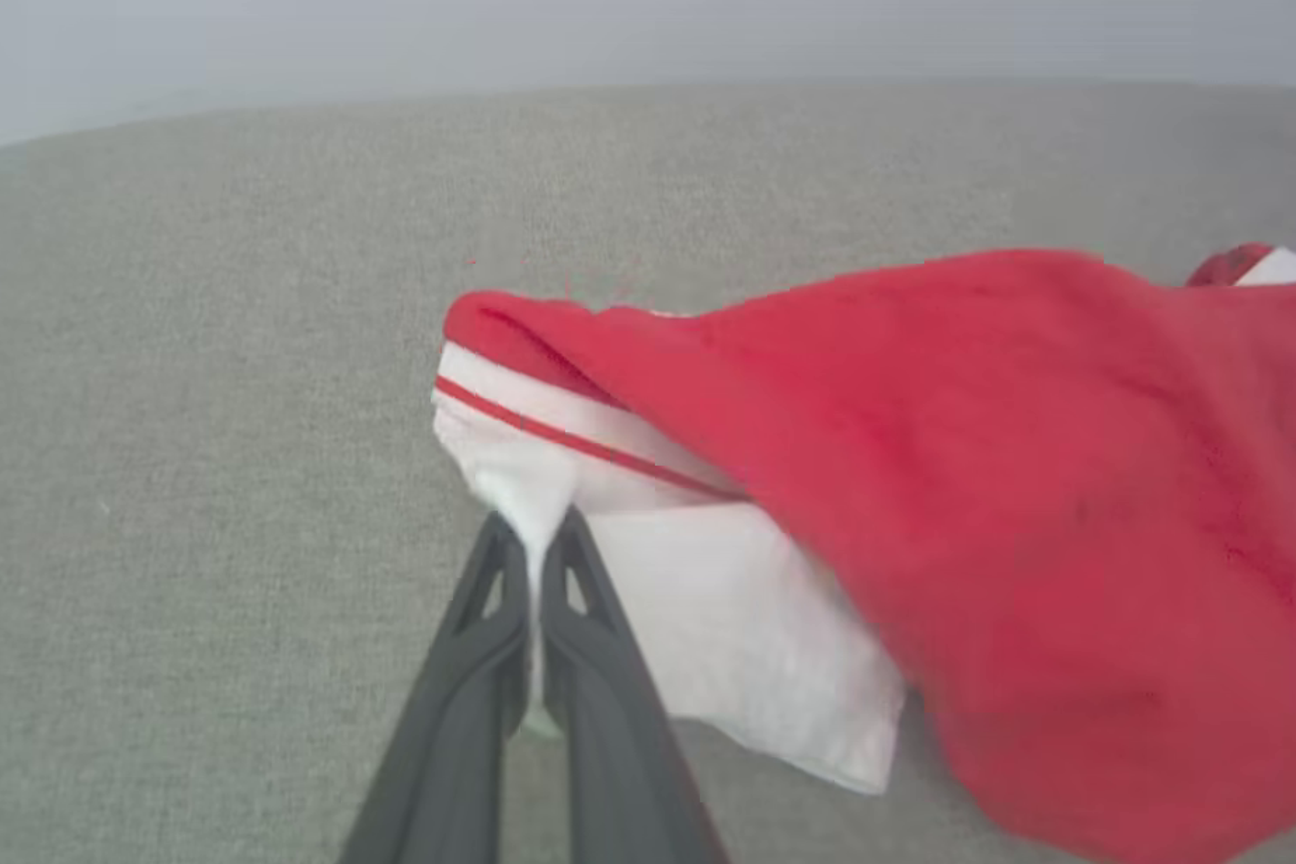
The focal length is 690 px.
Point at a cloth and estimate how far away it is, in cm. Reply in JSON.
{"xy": [1070, 528], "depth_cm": 13.8}
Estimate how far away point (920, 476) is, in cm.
14.3
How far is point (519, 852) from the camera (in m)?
0.16
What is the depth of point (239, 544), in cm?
20.6
